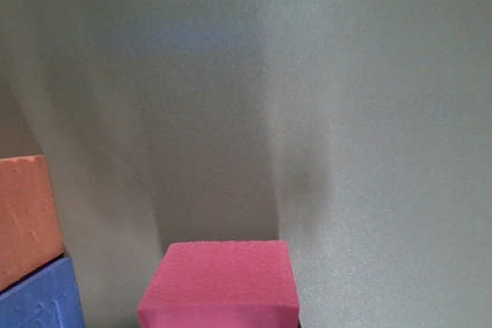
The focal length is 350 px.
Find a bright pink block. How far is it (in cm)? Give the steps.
Position in the image: (219, 305)
Endpoints: (141, 327), (296, 327)
Size in pixels = 296 - 141 = 155 px
True size ~ 5.5 cm
Depth = focal length * true size / size in pixels = 350 * 5.5 / 155 = 12.4 cm
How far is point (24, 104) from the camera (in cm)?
19.5
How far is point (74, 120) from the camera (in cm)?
19.5
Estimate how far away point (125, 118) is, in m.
0.192
